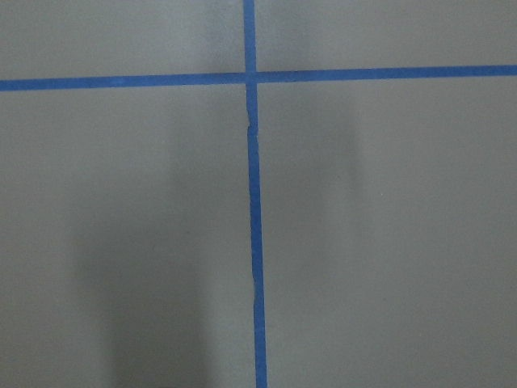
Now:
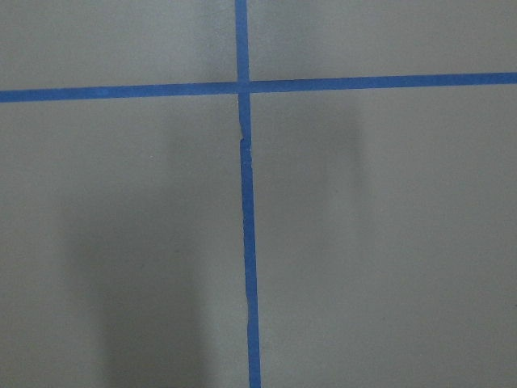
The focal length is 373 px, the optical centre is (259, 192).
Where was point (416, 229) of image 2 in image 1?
[414, 212]
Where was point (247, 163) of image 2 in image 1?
[254, 149]
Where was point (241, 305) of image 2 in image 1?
[247, 284]
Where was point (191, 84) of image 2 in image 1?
[201, 74]
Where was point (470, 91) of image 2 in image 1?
[465, 83]
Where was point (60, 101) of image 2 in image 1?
[78, 90]
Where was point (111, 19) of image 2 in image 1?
[127, 14]
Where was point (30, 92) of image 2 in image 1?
[50, 81]
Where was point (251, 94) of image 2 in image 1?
[258, 84]
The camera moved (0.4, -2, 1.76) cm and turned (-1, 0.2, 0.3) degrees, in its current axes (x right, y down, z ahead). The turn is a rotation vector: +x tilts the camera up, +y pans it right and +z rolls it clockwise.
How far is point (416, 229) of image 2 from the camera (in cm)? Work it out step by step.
Match in image 1: (414, 212)
Lens distortion: small
With the camera's turn undone = (414, 212) rotated by (1, -0.2, -0.3) degrees = (412, 205)
Shift in y = 205 − 229 = -24 px
Pixels from centre = 205 − 192 = 13 px
Depth = (focal length × move down − pixels from centre × move ahead) ÷ shift = (373 × (-2) − 13 × 1.76) ÷ (-24) = (-746 − 22.88) ÷ (-24) = -768.88 ÷ (-24) = 32.0 cm
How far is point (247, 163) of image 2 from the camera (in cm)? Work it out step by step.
Match in image 1: (254, 149)
Lens distortion: small
With the camera's turn undone = (254, 149) rotated by (1, -0.2, -0.3) degrees = (252, 142)
Shift in y = 142 − 163 = -21 px
Pixels from centre = 142 − 192 = -50 px
Depth = (focal length × move down − pixels from centre × move ahead) ÷ shift = (373 × (-2) − (-50) × 1.76) ÷ (-21) = (-746 − (-88)) ÷ (-21) = -658 ÷ (-21) = 31.3 cm
